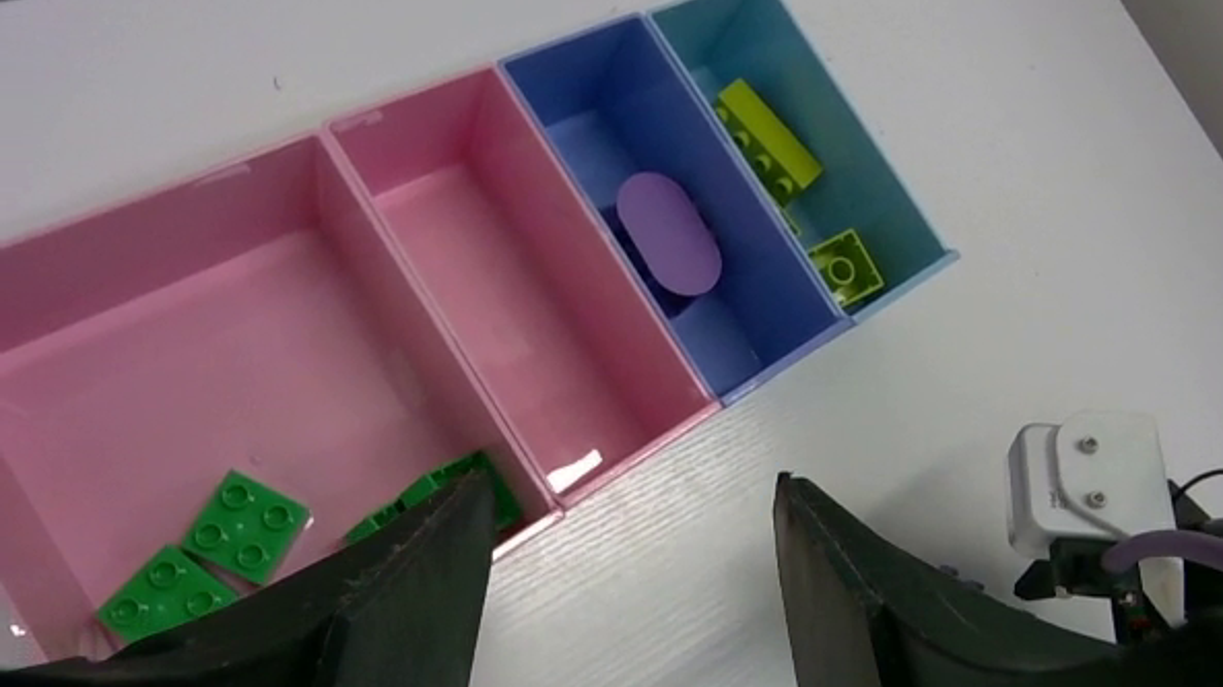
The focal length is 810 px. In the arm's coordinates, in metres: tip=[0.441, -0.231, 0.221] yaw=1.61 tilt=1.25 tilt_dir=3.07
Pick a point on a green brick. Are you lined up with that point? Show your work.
Green brick: at (250, 525)
Where the gripper would land if lowered straight down: (491, 605)
Error right in the picture ≈ -0.091 m
Error up in the picture ≈ 0.023 m
Picture right, in the arm's axes = (cos(yaw), sin(yaw)) = (cos(1.61), sin(1.61)) = (-0.039, 0.999)
Picture up, in the arm's axes = (-sin(yaw), cos(yaw)) = (-0.999, -0.039)
Move = error right * picture right + error up * picture up = -0.091 * (-0.039, 0.999) + 0.023 * (-0.999, -0.039) = (-0.019, -0.092) m
Target = tip + move = (0.441, -0.231) + (-0.019, -0.092) = (0.422, -0.323) m
Length of the move = sqrt((-0.019)^2 + (-0.092)^2) = 0.094 m
Lined up (within 0.02 m)? 0.094 >= 0.02, so no
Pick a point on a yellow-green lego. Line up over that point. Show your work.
Yellow-green lego: at (780, 159)
Where the gripper would land if lowered straight down: (491, 605)
Error right in the picture ≈ 0.123 m
Error up in the picture ≈ 0.215 m
Picture right, in the arm's axes = (cos(yaw), sin(yaw)) = (cos(1.61), sin(1.61)) = (-0.039, 0.999)
Picture up, in the arm's axes = (-sin(yaw), cos(yaw)) = (-0.999, -0.039)
Move = error right * picture right + error up * picture up = 0.123 * (-0.039, 0.999) + 0.215 * (-0.999, -0.039) = (-0.220, 0.114) m
Target = tip + move = (0.441, -0.231) + (-0.220, 0.114) = (0.221, -0.117) m
Length of the move = sqrt((-0.220)^2 + 0.114^2) = 0.248 m
Lined up before moving (within 0.02 m)? 0.248 >= 0.02, so no
